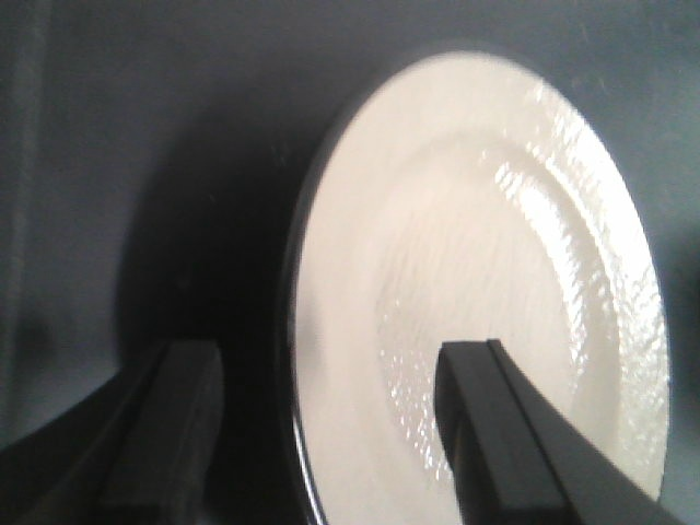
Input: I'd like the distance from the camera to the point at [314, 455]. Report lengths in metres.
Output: Estimated at 0.134 metres.
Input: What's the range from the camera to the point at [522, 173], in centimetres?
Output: 24.6 centimetres or so.
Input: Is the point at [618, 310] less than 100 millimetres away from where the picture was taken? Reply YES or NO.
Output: NO
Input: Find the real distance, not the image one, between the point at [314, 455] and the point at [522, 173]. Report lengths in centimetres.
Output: Close to 16.6 centimetres.
